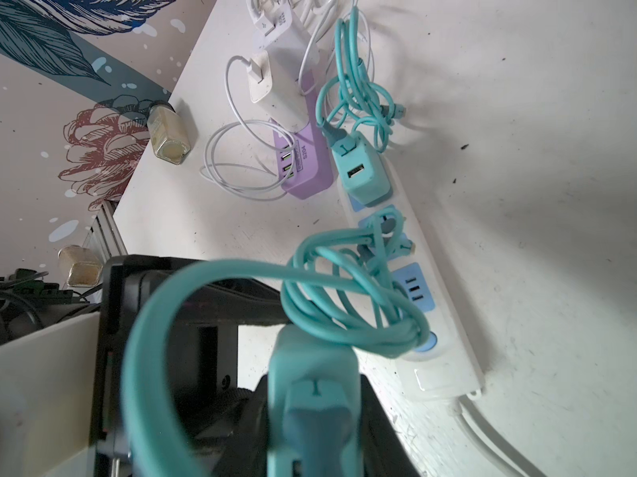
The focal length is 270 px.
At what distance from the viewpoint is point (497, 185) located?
0.688 feet

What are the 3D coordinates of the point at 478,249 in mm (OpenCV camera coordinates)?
(124, 8, 210)

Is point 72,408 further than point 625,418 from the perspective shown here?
No

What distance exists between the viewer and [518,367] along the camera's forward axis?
0.188m

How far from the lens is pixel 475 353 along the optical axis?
201mm

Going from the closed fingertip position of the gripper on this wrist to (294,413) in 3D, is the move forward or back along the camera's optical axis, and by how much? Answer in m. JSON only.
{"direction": "back", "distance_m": 0.029}

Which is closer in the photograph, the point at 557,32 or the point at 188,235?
the point at 557,32

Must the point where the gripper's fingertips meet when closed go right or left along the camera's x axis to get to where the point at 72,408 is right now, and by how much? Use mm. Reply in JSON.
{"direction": "left", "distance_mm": 93}

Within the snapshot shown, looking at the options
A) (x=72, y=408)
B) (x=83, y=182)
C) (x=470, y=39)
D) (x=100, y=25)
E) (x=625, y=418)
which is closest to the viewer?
(x=72, y=408)

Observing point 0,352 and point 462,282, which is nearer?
point 0,352

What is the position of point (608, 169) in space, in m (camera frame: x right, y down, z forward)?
(0.190, -0.043, 0.179)

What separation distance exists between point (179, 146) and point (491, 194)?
17.11 inches

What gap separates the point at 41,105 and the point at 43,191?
0.521 ft

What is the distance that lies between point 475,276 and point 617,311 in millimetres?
76

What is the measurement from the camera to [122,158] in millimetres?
579

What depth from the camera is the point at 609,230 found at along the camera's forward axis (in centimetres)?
17.4

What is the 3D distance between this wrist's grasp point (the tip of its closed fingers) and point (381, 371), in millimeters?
159

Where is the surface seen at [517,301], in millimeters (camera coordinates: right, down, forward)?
(141, 42, 193)

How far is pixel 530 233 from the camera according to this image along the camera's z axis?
0.638 feet

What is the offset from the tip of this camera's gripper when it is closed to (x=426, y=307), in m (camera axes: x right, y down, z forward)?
(0.079, -0.003, 0.100)

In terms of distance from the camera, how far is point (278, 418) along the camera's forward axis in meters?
0.072

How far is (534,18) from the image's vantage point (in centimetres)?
21.3

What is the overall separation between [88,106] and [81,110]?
15mm

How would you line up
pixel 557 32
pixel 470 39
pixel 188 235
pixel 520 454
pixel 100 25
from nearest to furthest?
1. pixel 520 454
2. pixel 557 32
3. pixel 470 39
4. pixel 188 235
5. pixel 100 25

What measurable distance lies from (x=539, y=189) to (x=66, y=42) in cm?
68.3

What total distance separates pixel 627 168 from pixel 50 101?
75.1cm

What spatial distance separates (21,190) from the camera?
499 millimetres
